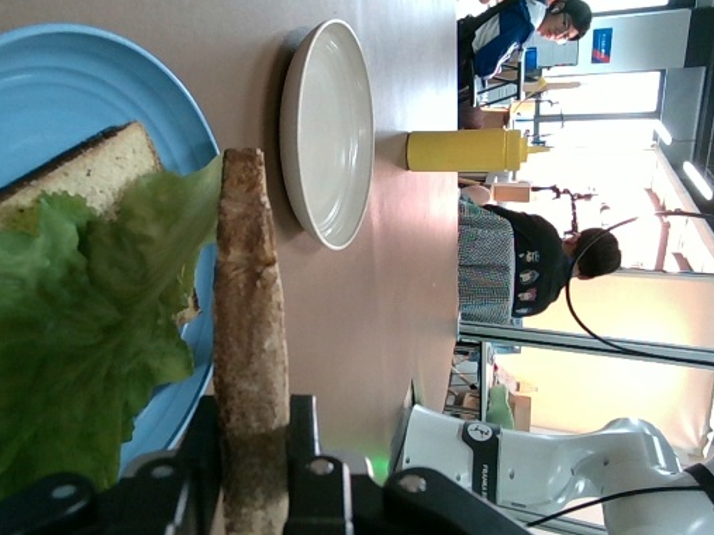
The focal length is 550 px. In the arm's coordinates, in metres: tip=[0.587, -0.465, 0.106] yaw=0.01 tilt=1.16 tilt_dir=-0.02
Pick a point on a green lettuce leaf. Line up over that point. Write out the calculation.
Green lettuce leaf: at (37, 342)
Where the gripper would land: (65, 386)
Error right in the image ≈ -0.007 m
Error up in the image ≈ 0.018 m
Image right, in the arm's axes = (cos(yaw), sin(yaw)) = (cos(0.01), sin(0.01)) = (1.000, 0.010)
Image up, in the arm's axes = (-sin(yaw), cos(yaw)) = (-0.010, 1.000)
Move = error right × image right + error up × image up = -0.007 × (1.000, 0.010) + 0.018 × (-0.010, 1.000) = (-0.007, 0.018) m
Goal = tip + move = (0.587, -0.465) + (-0.007, 0.018) = (0.580, -0.447) m
Length of the move = √((-0.007)² + 0.018²) = 0.019 m
Lined up to begin with (within 0.02 m)? 0.019 < 0.02, so yes
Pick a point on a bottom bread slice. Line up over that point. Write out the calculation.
Bottom bread slice: at (64, 180)
Where the gripper would land: (65, 386)
Error right in the image ≈ 0.026 m
Error up in the image ≈ 0.073 m
Image right, in the arm's axes = (cos(yaw), sin(yaw)) = (cos(0.01), sin(0.01)) = (1.000, 0.010)
Image up, in the arm's axes = (-sin(yaw), cos(yaw)) = (-0.010, 1.000)
Move = error right × image right + error up × image up = 0.026 × (1.000, 0.010) + 0.073 × (-0.010, 1.000) = (0.025, 0.073) m
Goal = tip + move = (0.587, -0.465) + (0.025, 0.073) = (0.612, -0.392) m
Length of the move = √(0.025² + 0.073²) = 0.077 m
Lined up to begin with (within 0.02 m)? 0.077 ≥ 0.02, so no
